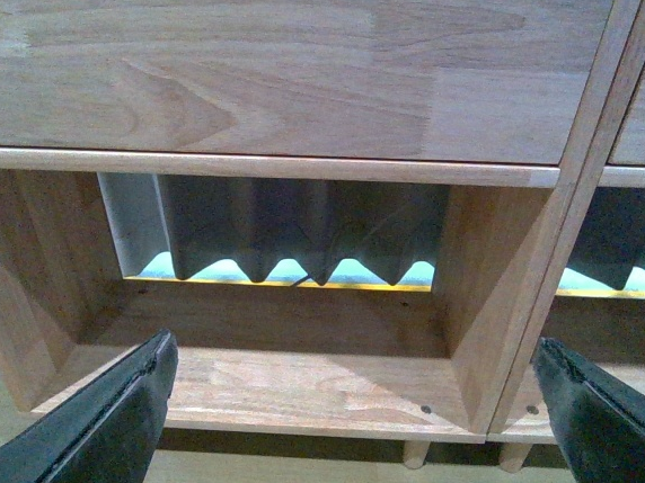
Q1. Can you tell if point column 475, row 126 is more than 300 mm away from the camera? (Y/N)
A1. Y.

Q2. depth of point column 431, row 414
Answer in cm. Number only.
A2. 59.3

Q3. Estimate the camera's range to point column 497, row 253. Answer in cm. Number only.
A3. 47.8

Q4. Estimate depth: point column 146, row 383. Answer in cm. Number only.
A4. 8.4

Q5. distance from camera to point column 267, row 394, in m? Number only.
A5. 0.614

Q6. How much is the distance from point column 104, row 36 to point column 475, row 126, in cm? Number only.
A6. 28.9

